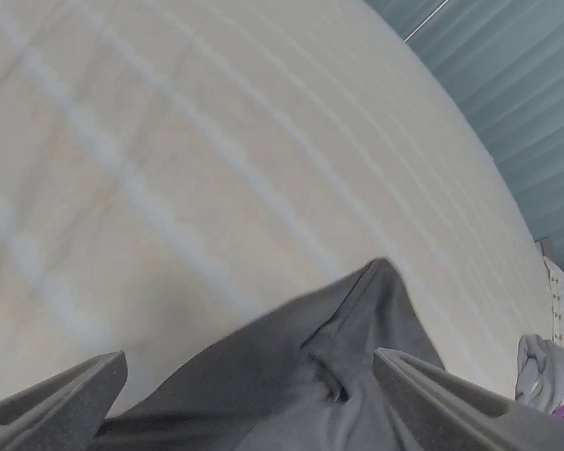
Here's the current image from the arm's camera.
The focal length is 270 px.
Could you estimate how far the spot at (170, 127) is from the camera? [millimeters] The spot at (170, 127) sits about 180 mm away.
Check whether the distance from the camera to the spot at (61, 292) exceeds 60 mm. Yes.
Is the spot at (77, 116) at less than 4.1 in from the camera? No.
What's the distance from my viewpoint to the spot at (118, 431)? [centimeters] Around 9.6 cm.
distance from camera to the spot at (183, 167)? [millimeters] The depth is 174 mm.
